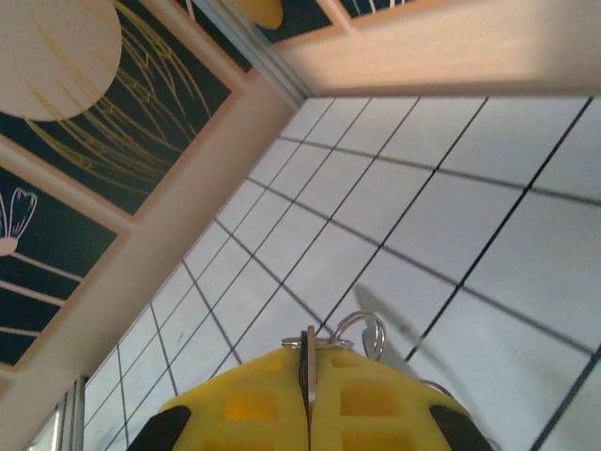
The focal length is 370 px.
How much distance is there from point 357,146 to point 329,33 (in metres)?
0.18

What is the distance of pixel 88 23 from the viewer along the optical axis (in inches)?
23.22

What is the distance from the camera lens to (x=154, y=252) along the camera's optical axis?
735 millimetres

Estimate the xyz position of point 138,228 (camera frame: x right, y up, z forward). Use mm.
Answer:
(-311, 1, 710)

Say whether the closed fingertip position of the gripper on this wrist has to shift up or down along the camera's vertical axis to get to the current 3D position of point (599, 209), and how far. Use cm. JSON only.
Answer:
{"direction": "up", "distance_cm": 4.9}

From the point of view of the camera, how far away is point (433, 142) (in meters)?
0.42

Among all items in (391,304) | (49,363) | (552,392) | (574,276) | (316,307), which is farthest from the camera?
(49,363)

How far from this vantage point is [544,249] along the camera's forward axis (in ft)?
0.90

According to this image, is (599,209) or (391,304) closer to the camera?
(599,209)

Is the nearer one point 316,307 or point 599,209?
point 599,209

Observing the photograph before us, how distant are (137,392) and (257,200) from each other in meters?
0.35

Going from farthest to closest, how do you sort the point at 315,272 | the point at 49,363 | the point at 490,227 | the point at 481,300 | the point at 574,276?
the point at 49,363, the point at 315,272, the point at 490,227, the point at 481,300, the point at 574,276

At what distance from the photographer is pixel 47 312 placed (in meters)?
0.68

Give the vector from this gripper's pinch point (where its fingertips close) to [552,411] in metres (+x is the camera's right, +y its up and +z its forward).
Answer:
(0.148, -0.074, 0.126)

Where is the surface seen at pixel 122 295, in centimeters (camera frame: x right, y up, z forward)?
(-35.1, -13.1, 73.0)

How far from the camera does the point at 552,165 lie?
0.30m

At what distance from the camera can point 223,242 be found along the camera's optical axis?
63.6 centimetres

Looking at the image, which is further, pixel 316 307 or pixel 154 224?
pixel 154 224

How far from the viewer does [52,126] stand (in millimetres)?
606

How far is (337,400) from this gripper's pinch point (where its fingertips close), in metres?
0.03

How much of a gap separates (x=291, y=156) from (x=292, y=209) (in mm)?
135

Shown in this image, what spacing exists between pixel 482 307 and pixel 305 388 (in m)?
0.25

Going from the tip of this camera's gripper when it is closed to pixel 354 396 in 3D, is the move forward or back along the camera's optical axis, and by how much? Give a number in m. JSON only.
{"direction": "back", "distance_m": 0.023}

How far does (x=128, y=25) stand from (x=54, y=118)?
19.7 cm

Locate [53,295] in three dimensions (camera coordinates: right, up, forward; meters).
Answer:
(-0.452, -0.121, 0.675)

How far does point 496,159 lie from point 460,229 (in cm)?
7.9

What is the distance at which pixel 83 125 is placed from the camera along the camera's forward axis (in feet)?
2.05
